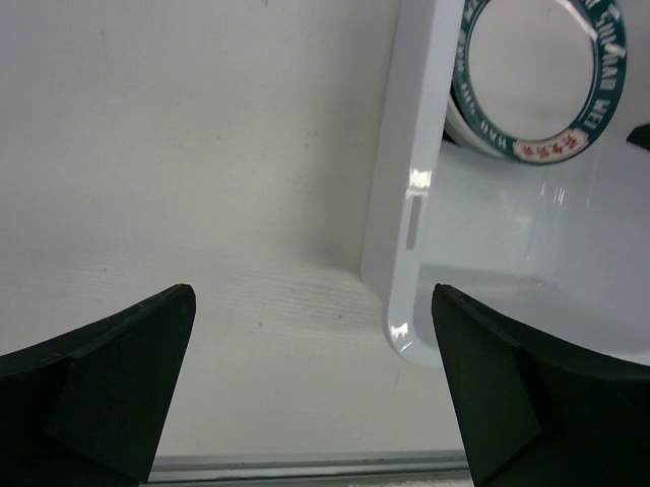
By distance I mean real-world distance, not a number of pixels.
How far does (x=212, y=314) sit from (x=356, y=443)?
0.23 meters

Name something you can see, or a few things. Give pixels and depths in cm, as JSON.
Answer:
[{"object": "plate", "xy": [538, 86], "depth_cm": 40.4}]

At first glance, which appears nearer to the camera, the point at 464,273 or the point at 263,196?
the point at 263,196

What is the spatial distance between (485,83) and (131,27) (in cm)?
32.7

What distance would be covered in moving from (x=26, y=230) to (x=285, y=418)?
0.989ft

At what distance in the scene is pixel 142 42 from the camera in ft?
1.09

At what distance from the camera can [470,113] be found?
35.9 cm

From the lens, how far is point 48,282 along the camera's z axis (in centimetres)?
33.6

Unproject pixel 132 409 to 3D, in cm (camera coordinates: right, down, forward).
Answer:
(-5.1, 4.2, 10.3)

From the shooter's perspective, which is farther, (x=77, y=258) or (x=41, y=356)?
(x=77, y=258)

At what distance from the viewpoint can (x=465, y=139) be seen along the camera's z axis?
386 millimetres

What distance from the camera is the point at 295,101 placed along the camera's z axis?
0.38m

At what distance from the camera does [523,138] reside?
1.297 ft

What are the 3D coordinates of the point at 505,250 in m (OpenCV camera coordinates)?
(0.215, 0.002, 0.478)

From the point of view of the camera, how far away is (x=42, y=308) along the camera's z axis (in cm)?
33.9

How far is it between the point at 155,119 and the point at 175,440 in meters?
0.31

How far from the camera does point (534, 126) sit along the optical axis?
15.85 inches

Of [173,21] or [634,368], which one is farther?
[173,21]
